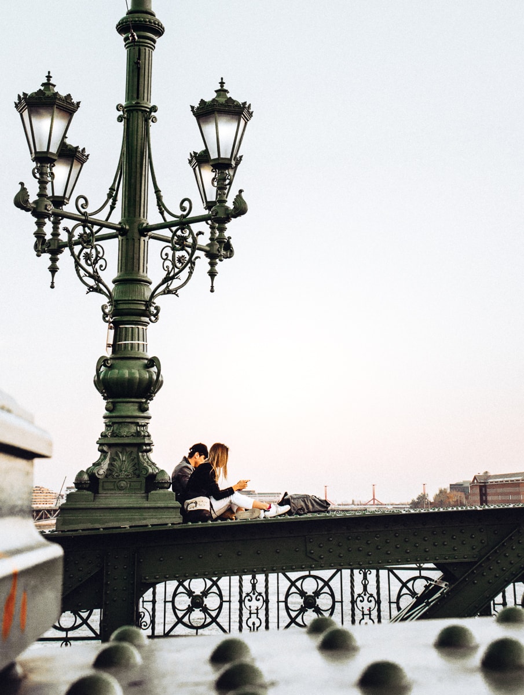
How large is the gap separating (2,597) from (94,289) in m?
7.84

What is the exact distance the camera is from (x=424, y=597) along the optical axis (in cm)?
833

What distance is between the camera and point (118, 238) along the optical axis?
869cm

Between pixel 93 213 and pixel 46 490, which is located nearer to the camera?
pixel 93 213

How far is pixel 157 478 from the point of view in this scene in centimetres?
785

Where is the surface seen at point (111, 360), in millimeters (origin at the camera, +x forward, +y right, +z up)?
(8422, -1680, -145)

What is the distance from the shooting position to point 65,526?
7539 millimetres

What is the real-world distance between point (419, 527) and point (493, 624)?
6301mm

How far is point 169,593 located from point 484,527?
48.0 ft

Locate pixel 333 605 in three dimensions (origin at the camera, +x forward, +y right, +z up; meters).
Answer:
(6.87, 0.65, -2.35)

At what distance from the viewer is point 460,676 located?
1.06m

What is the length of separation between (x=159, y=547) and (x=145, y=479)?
877mm

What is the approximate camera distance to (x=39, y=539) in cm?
103

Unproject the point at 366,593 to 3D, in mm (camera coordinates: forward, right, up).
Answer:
(7793, 1076, -2544)

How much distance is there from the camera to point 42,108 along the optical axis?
7.90 meters

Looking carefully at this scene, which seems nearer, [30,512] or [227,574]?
[30,512]

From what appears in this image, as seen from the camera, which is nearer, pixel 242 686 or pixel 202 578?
pixel 242 686

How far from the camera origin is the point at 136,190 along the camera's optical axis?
8820 mm

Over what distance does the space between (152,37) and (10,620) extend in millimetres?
9215

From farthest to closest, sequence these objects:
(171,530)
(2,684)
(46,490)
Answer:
1. (46,490)
2. (171,530)
3. (2,684)

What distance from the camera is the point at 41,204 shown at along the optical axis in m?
7.95

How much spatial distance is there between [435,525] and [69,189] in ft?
18.8

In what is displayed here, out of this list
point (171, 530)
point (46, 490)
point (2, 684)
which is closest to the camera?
point (2, 684)
